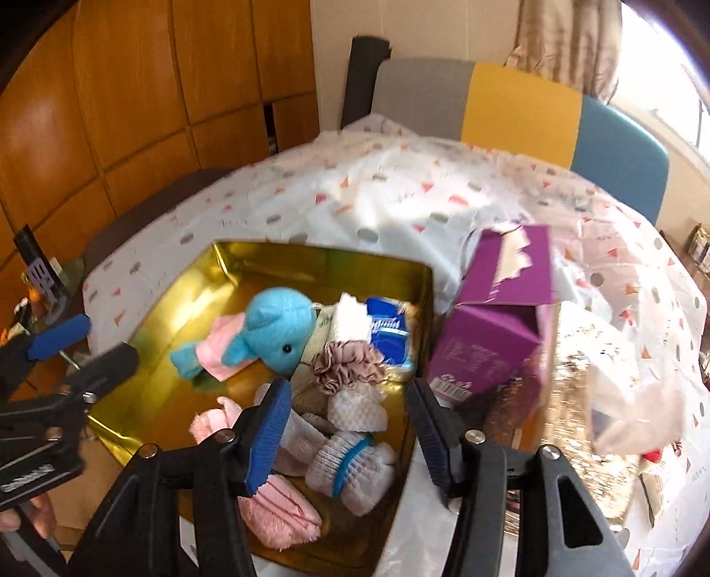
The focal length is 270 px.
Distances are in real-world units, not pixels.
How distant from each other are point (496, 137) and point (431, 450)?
3.050ft

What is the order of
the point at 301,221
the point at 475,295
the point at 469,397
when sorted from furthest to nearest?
the point at 301,221
the point at 469,397
the point at 475,295

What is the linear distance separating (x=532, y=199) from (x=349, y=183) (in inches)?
18.06

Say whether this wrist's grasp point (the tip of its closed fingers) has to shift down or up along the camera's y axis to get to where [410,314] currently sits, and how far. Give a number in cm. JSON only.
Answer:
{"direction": "up", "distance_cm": 3.3}

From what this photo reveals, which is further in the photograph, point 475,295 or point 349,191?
point 349,191

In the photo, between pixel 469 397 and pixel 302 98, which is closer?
pixel 469 397

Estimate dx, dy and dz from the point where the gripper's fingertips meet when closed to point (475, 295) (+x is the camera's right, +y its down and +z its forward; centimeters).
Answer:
(7.0, -4.5, 1.1)

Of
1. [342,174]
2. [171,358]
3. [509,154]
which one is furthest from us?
[509,154]

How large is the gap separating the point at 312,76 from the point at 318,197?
120.8 centimetres

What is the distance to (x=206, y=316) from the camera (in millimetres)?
300

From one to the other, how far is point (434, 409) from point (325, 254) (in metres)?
0.234

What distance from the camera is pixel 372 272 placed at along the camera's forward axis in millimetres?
293

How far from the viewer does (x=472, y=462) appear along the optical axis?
0.066 metres

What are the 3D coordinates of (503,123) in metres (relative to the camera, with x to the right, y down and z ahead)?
(0.485, -0.587, 0.602)

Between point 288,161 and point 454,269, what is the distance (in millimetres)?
608

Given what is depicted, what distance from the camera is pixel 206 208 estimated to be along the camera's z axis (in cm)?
51.6

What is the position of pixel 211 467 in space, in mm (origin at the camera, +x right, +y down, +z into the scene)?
(-38, 44, 60)

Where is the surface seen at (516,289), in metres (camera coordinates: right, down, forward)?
(0.092, -0.011, 0.129)

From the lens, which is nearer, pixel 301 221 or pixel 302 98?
pixel 301 221

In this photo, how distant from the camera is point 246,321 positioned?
8.17 inches

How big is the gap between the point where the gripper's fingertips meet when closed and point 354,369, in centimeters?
4.8

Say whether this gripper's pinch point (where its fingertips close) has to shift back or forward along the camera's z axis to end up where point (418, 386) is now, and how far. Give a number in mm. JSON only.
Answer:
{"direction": "back", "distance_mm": 22}

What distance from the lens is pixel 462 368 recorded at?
179 mm

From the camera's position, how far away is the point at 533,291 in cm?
12.3

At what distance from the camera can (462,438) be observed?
2.91 inches

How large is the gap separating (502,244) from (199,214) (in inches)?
22.57

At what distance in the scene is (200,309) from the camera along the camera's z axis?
308 millimetres
